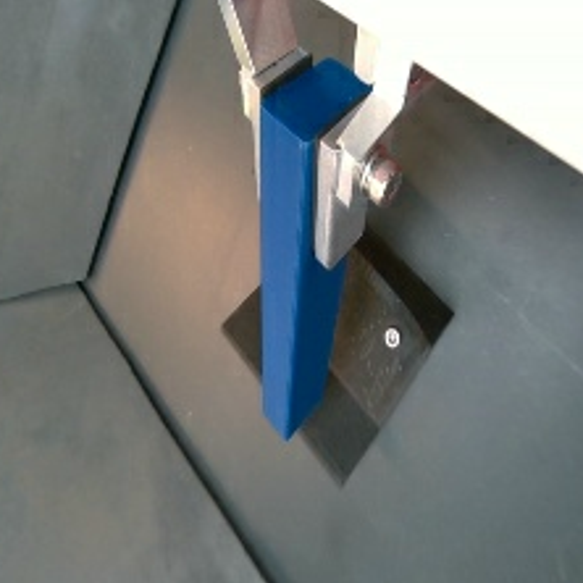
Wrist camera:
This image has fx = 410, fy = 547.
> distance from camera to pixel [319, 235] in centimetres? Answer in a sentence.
Pixel [319, 235] sits 13.6 centimeters from the camera.
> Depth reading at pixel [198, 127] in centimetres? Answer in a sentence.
In camera coordinates, pixel [198, 127] has a depth of 34.5 centimeters.
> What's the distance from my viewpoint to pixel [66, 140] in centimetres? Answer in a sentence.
In this image, the depth of pixel [66, 140] is roughly 36.9 centimeters.
